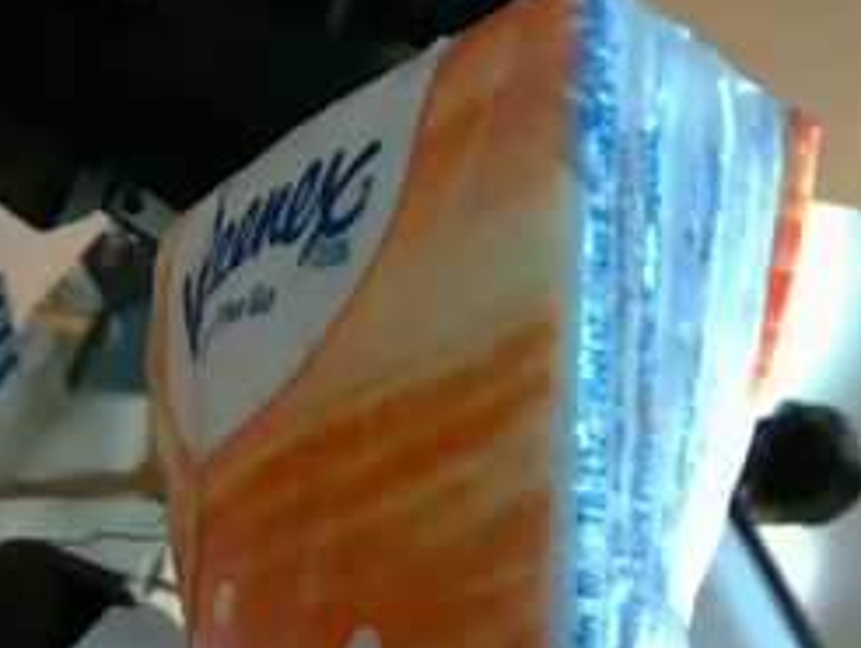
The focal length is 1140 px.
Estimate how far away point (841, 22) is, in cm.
74.3
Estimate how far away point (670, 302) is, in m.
0.063
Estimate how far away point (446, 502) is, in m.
0.060
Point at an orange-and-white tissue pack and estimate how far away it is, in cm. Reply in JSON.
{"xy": [456, 334], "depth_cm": 6.2}
